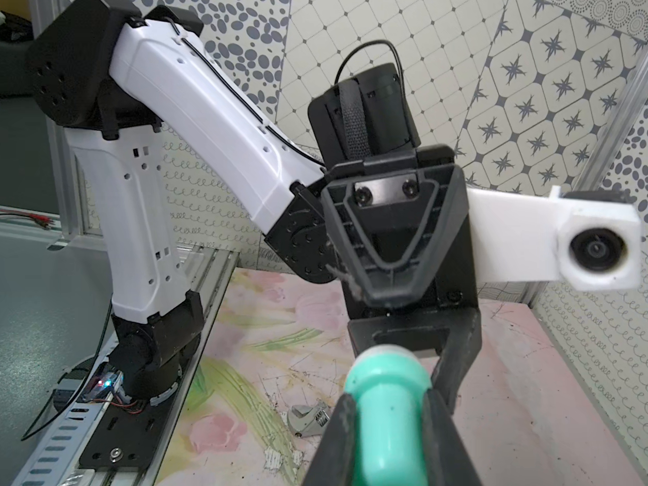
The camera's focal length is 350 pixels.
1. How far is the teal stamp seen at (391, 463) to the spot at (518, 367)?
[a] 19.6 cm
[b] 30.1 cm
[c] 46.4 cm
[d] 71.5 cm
[d] 71.5 cm
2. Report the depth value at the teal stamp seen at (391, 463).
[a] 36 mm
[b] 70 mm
[b] 70 mm
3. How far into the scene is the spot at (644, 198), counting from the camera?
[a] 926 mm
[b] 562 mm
[b] 562 mm
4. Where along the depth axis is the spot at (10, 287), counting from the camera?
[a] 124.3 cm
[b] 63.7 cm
[b] 63.7 cm
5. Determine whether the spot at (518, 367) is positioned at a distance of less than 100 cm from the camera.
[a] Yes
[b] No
[a] Yes
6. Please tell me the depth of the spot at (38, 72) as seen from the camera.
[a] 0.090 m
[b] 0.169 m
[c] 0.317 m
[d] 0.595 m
[c] 0.317 m
